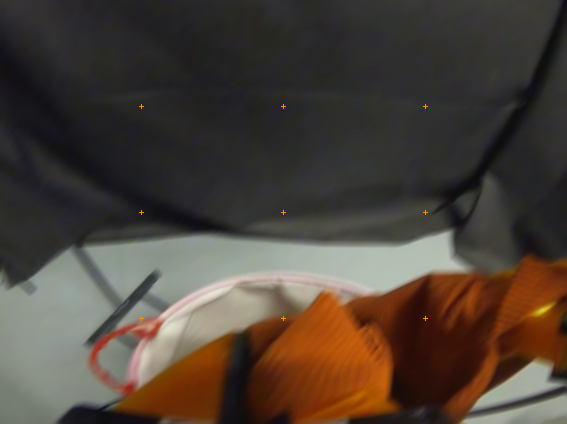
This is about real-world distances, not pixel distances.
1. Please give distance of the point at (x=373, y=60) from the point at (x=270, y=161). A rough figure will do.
13 inches
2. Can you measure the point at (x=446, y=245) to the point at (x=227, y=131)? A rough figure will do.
34 inches
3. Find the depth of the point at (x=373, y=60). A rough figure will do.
22 inches
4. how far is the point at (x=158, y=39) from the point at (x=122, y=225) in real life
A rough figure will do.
23 inches
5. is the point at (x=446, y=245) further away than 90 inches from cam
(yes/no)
No
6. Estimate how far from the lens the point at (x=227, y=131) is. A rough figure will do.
26 inches
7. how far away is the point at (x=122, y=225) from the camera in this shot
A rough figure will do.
34 inches
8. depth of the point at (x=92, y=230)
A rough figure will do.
34 inches
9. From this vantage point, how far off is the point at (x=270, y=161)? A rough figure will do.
29 inches
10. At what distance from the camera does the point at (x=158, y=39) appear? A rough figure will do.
18 inches
